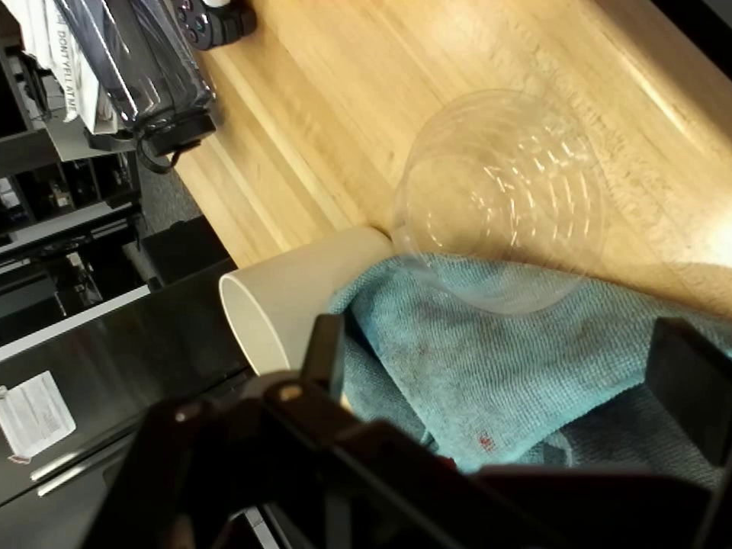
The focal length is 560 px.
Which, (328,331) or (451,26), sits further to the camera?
(451,26)

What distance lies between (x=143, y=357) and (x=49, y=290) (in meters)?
3.29

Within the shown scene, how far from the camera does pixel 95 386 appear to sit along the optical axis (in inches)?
86.45

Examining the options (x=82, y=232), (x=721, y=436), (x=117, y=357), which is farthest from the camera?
(x=82, y=232)

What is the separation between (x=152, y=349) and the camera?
2.31 meters

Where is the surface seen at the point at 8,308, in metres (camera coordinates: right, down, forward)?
(-2.962, 0.283, 4.801)

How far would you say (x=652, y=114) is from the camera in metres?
0.22

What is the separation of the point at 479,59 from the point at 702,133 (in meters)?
0.11

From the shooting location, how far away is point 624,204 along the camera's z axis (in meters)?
0.24

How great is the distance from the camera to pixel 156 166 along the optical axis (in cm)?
53.5

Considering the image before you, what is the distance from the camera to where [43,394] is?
2.12m

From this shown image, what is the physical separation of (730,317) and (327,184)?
313 millimetres

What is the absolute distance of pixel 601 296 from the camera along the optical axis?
0.26 m

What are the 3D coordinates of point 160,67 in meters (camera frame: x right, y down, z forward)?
(-0.191, -0.194, 0.533)

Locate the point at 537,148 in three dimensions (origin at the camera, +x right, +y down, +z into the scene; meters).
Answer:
(0.083, -0.061, 0.268)

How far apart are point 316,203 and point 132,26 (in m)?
0.25

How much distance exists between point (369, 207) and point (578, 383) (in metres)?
0.23

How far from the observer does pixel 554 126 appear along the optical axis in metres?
0.26

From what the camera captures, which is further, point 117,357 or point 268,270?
point 117,357

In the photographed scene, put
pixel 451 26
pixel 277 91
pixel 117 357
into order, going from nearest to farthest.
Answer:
pixel 451 26, pixel 277 91, pixel 117 357

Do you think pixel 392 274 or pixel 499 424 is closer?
pixel 499 424

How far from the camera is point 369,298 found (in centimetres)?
34.2

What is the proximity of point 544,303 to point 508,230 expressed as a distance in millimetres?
50
